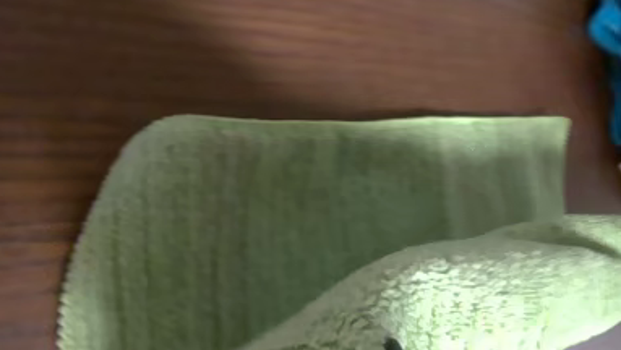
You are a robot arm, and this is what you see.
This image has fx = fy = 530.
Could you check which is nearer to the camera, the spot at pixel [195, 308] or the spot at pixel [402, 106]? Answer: spot at pixel [195, 308]
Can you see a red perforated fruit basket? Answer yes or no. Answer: No.
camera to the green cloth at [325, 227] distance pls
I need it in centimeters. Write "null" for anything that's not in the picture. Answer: 22.0
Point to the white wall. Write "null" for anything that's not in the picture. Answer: null
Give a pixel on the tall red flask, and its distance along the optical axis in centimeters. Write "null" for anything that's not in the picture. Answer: null
